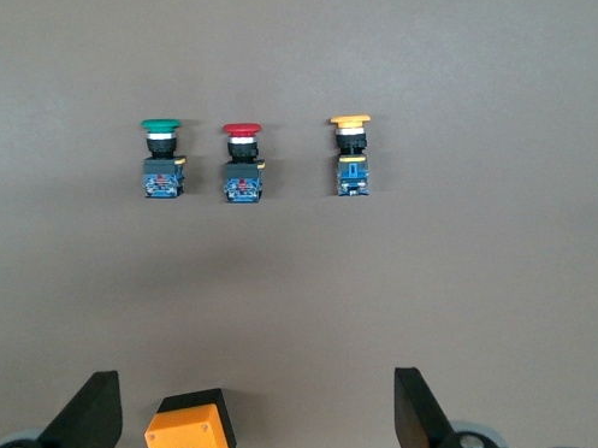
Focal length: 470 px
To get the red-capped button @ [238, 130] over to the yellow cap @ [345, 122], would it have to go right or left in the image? right
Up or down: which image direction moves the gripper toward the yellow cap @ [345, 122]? up
